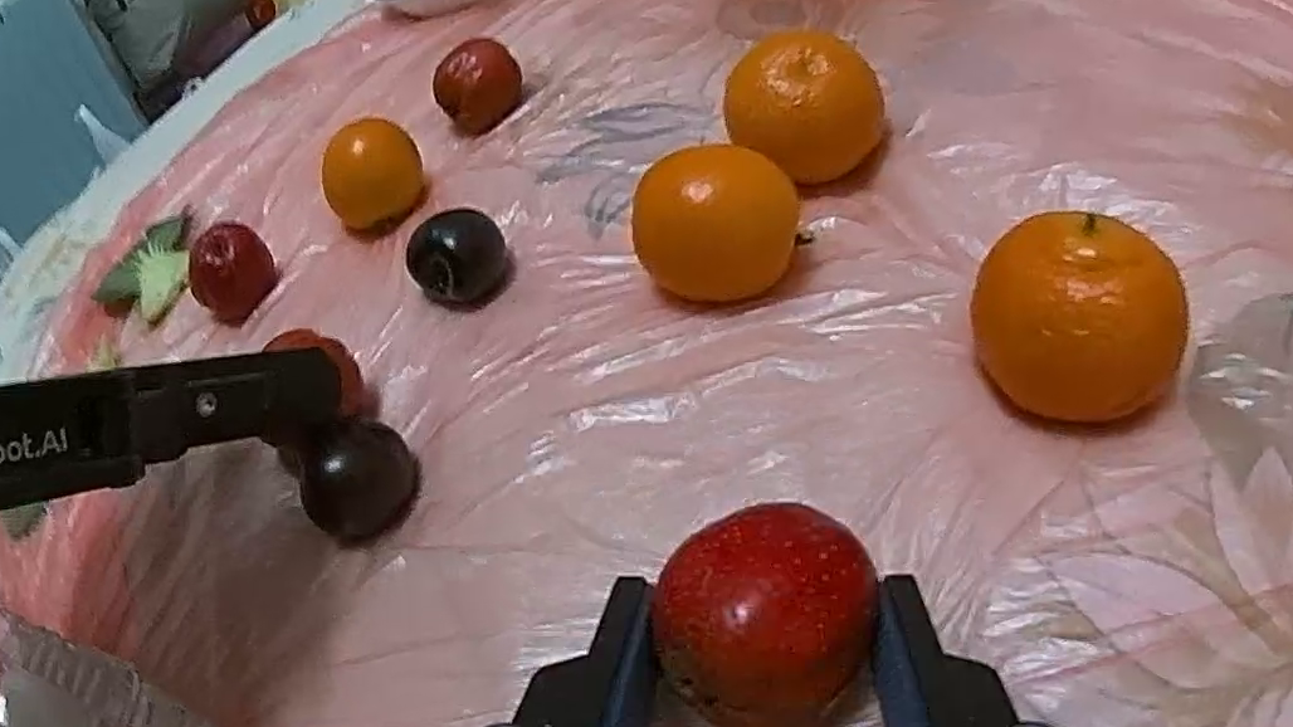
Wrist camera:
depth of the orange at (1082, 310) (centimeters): 13.2
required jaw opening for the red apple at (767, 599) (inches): 1.2
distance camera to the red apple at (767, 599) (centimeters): 10.2
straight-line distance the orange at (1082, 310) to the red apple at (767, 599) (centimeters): 7.8
